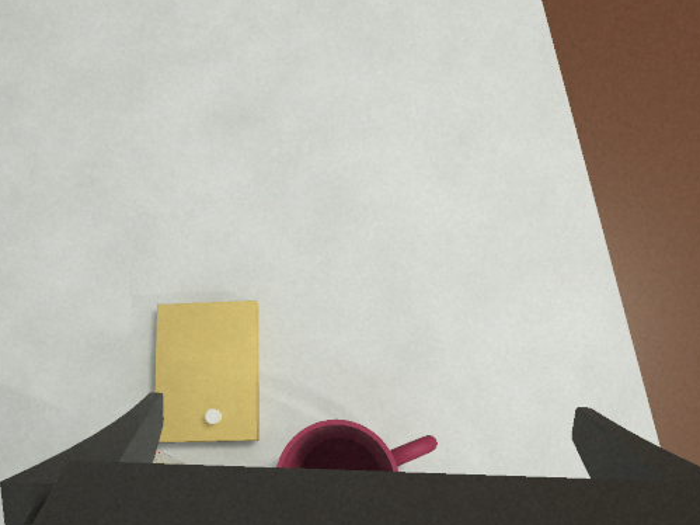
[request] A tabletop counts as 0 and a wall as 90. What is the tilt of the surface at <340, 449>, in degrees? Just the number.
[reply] 0
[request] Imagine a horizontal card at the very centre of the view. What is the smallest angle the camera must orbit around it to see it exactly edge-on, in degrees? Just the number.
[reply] 75
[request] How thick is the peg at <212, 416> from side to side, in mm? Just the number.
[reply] 10
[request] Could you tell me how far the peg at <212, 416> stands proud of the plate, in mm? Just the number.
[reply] 7
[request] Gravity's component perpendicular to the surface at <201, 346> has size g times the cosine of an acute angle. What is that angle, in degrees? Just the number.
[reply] 0
